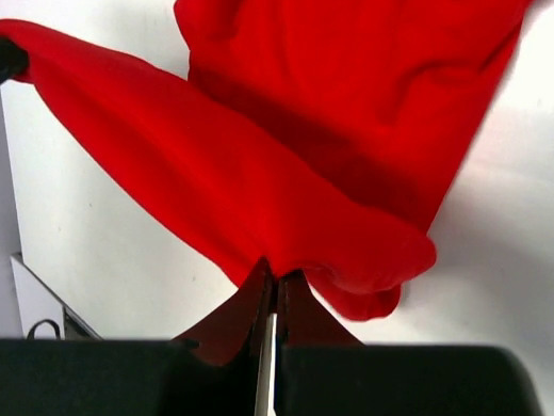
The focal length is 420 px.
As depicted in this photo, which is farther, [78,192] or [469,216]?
[78,192]

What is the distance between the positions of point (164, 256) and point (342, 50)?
0.296 m

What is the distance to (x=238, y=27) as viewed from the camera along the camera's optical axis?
1.001 feet

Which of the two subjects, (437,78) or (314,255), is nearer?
(314,255)

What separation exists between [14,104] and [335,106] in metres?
0.558

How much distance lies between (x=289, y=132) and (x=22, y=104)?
0.491 m

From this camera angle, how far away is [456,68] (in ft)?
0.703

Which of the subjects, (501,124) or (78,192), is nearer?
(501,124)

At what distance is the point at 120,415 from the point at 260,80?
290 millimetres

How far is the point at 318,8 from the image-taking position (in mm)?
258

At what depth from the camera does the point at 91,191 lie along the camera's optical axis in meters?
0.531

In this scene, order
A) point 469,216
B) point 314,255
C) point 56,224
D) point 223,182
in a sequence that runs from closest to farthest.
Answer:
point 314,255, point 223,182, point 469,216, point 56,224

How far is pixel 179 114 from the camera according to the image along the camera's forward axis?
19.3 centimetres

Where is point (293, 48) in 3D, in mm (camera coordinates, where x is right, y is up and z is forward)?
(11, 105, 276)

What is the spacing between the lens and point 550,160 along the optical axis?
0.664 feet

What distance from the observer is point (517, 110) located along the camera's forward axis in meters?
0.208

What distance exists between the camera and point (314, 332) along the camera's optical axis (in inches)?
3.13

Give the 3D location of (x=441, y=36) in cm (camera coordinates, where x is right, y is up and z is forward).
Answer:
(8.5, 8.8, 21.2)

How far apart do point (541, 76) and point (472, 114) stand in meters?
0.035

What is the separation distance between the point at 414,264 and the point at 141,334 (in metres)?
0.429

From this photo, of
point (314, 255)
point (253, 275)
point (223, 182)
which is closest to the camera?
point (253, 275)

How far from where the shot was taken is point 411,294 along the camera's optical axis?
270 millimetres

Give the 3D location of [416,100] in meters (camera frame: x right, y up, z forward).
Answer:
(0.078, 0.060, 0.231)
